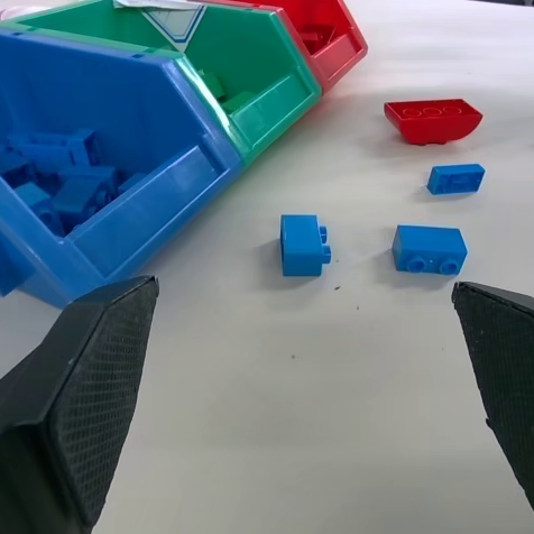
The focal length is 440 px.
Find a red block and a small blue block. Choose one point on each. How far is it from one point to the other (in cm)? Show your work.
Red block: at (424, 121), depth ≈ 30.6 cm
Small blue block: at (304, 250), depth ≈ 20.8 cm
Offset in the image plane ≈ 13.0 cm
Depth offset = 30.6 - 20.8 = 9.8 cm
Total distance = √(offset in the image plane² + depth offset²) = √(13.0² + 9.8²) = 16.3 cm
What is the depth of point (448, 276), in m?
0.22
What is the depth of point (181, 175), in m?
0.20
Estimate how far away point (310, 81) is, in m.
0.31
